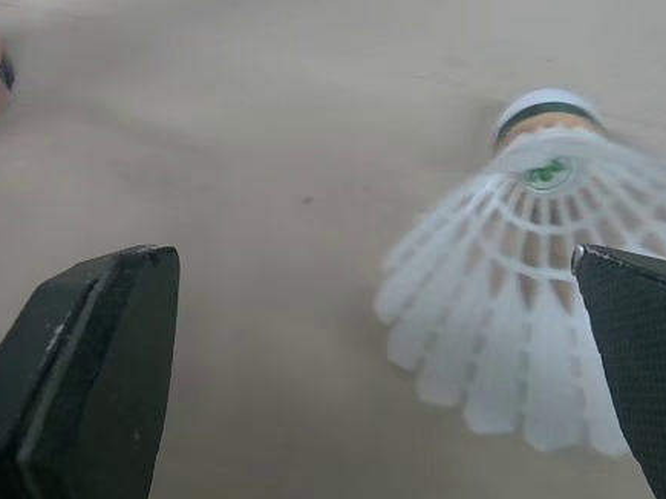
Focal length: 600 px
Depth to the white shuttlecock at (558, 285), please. 5.6 in.
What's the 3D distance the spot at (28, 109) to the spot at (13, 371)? 6.1 in.
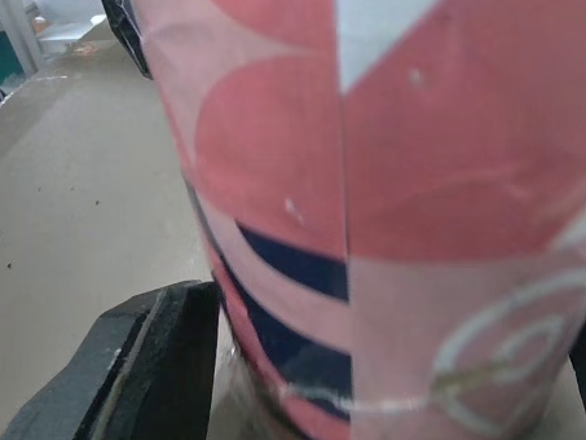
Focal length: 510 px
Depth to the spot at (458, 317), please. 2.2 in.
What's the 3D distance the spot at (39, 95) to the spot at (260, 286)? 7.6 in.
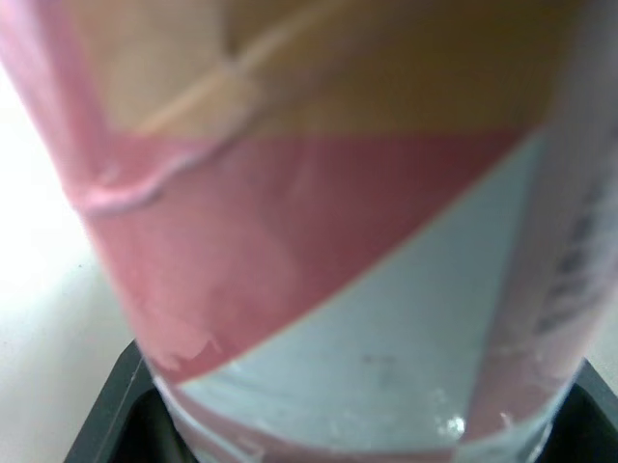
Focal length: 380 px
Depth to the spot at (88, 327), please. 4.2 in.
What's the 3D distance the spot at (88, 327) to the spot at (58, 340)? 0.3 in.
